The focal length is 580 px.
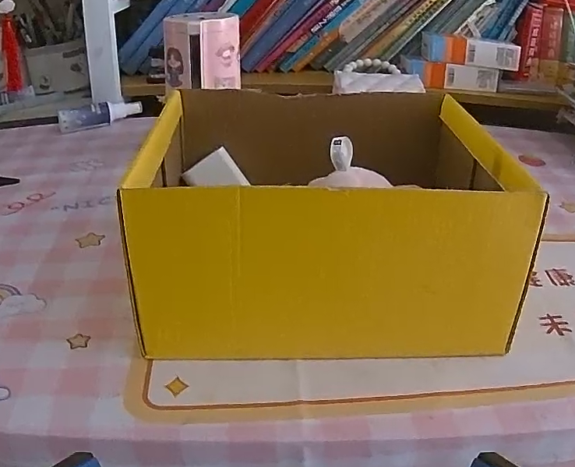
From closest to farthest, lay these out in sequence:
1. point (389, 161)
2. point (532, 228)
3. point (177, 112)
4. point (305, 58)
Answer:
point (532, 228) → point (177, 112) → point (389, 161) → point (305, 58)

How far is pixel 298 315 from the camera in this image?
338 millimetres

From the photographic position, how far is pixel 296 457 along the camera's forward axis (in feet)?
0.989

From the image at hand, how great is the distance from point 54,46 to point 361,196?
0.799 m

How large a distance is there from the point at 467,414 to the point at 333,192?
15.0 centimetres

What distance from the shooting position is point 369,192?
0.986ft

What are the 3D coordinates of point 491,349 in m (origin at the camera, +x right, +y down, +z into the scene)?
(0.133, 0.073, 0.359)

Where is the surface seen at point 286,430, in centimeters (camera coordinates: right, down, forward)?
(-0.1, 10.7, 30.5)

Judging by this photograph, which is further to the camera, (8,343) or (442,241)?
(8,343)

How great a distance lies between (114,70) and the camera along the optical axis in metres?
0.776

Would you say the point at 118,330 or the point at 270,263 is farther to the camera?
the point at 118,330

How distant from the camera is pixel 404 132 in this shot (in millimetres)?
502

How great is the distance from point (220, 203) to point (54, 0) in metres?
0.858

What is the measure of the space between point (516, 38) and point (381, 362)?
0.705 meters

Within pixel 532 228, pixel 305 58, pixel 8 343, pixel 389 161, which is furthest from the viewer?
pixel 305 58

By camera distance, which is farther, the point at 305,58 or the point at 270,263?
the point at 305,58

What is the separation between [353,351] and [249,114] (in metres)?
0.234

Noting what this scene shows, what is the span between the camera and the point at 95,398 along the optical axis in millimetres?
322

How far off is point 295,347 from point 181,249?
0.309ft

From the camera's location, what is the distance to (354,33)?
2.790 ft

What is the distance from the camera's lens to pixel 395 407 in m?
0.322

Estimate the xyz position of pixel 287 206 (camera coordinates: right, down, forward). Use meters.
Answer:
(0.000, -0.014, 0.304)

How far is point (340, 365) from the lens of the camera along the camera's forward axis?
1.155 feet
